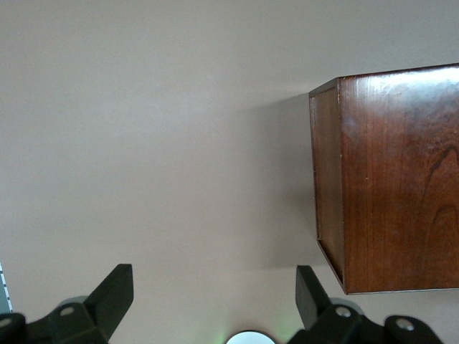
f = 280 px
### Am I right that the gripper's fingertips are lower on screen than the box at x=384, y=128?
Yes.

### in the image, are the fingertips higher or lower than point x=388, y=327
Higher.

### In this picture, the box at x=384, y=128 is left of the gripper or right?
Right.

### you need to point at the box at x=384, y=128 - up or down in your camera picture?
Up.

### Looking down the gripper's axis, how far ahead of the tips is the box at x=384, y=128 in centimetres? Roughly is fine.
25 cm.

